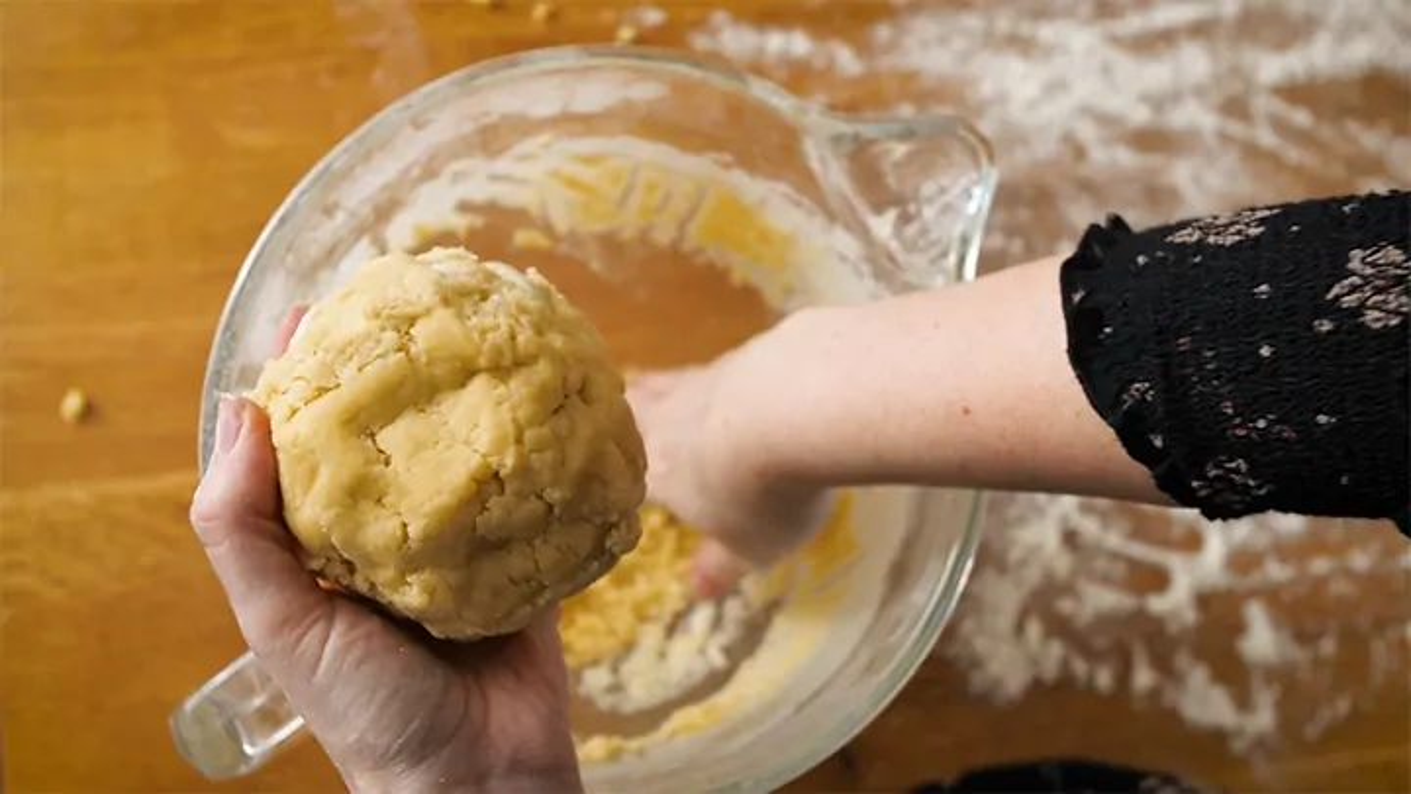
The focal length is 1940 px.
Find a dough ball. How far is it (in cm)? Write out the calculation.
Position in the image: (455, 442)
Edge pixels: (322, 300), (584, 583)
Apparent size = √((584 − 322)² + (583 − 300)²) = 386 px
True size ≈ 11.5 cm
Depth = focal length × true size / apparent size = 1940 × 11.5 / 386 = 57.8 cm
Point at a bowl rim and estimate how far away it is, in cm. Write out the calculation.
Position in the image: (520, 69)
Edge pixels: (255, 240), (967, 122)
Apparent size = √((967 − 255)² + (240 − 122)²) = 722 px
True size ≈ 28.2 cm
Depth = focal length × true size / apparent size = 1940 × 28.2 / 722 = 75.8 cm
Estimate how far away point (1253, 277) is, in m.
0.618
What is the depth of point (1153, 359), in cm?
62.7
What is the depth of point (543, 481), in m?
0.580
